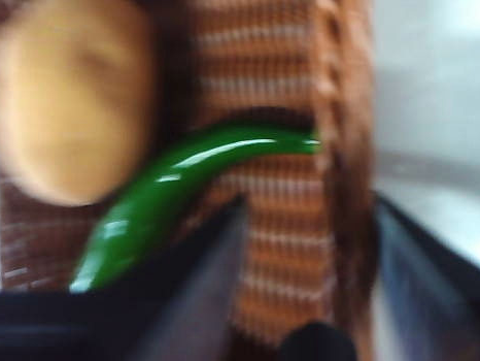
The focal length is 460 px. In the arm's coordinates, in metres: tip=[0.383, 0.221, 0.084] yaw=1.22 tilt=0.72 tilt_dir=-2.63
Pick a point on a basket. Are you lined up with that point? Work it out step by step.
Basket: at (281, 24)
Spot straight below the gripper: (390, 190)
Offset right in the picture ≈ -0.040 m
Offset up in the picture ≈ 0.067 m
Picture right, in the arm's axes = (cos(yaw), sin(yaw)) = (cos(1.22), sin(1.22)) = (0.344, 0.939)
Picture up, in the arm's axes = (-sin(yaw), cos(yaw)) = (-0.939, 0.344)
Move = offset right × picture right + offset up × picture up = -0.040 × (0.344, 0.939) + 0.067 × (-0.939, 0.344) = (-0.077, -0.015) m
Goal = tip + move = (0.383, 0.221) + (-0.077, -0.015) = (0.306, 0.206) m
Length of the move = √((-0.077)² + (-0.015)²) = 0.078 m
Lined up (within 0.02 m)? 0.078 ≥ 0.02, so no
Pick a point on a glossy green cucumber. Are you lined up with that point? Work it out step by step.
Glossy green cucumber: at (178, 189)
Spot straight below the gripper: (390, 190)
Offset right in the picture ≈ -0.076 m
Offset up in the picture ≈ -0.001 m
Picture right, in the arm's axes = (cos(yaw), sin(yaw)) = (cos(1.22), sin(1.22)) = (0.344, 0.939)
Picture up, in the arm's axes = (-sin(yaw), cos(yaw)) = (-0.939, 0.344)
Move = offset right × picture right + offset up × picture up = -0.076 × (0.344, 0.939) + (-0.001) × (-0.939, 0.344) = (-0.025, -0.072) m
Goal = tip + move = (0.383, 0.221) + (-0.025, -0.072) = (0.358, 0.149) m
Length of the move = √((-0.025)² + (-0.072)²) = 0.076 m
Lined up (within 0.02 m)? 0.076 ≥ 0.02, so no
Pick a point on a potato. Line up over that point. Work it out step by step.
Potato: at (71, 90)
Spot straight below the gripper: (390, 190)
Offset right in the picture ≈ -0.092 m
Offset up in the picture ≈ 0.037 m
Picture right, in the arm's axes = (cos(yaw), sin(yaw)) = (cos(1.22), sin(1.22)) = (0.344, 0.939)
Picture up, in the arm's axes = (-sin(yaw), cos(yaw)) = (-0.939, 0.344)
Move = offset right × picture right + offset up × picture up = -0.092 × (0.344, 0.939) + 0.037 × (-0.939, 0.344) = (-0.066, -0.074) m
Goal = tip + move = (0.383, 0.221) + (-0.066, -0.074) = (0.317, 0.147) m
Length of the move = √((-0.066)² + (-0.074)²) = 0.099 m
Lined up already (within 0.02 m)? 0.099 ≥ 0.02, so no
